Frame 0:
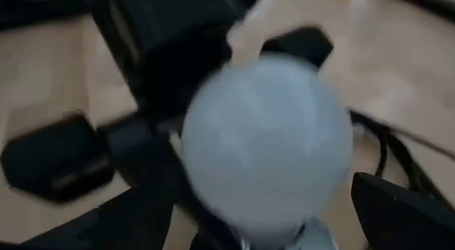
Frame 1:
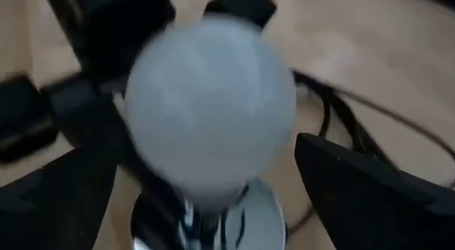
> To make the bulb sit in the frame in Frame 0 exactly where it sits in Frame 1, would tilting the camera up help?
no
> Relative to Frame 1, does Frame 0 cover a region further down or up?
up
